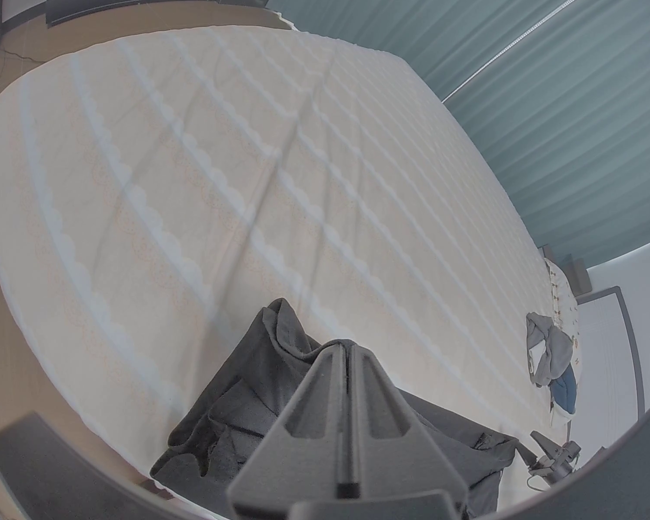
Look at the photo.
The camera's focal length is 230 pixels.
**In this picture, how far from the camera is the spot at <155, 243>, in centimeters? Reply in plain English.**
From where the picture was taken, the spot at <155, 243> is about 16.5cm away.

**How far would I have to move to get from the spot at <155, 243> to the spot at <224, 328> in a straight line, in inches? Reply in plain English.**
Between the spot at <155, 243> and the spot at <224, 328>, the distance is 3.6in.

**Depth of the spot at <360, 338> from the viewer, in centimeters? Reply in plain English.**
The estimated depth of the spot at <360, 338> from the camera is 24.2cm.

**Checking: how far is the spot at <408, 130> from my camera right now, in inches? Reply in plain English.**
The spot at <408, 130> lies at roughly 19.4in from the camera.

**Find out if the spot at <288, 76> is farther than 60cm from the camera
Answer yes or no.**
No.

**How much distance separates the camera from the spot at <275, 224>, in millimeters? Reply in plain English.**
Along the camera's viewing axis, the spot at <275, 224> is 231mm out.

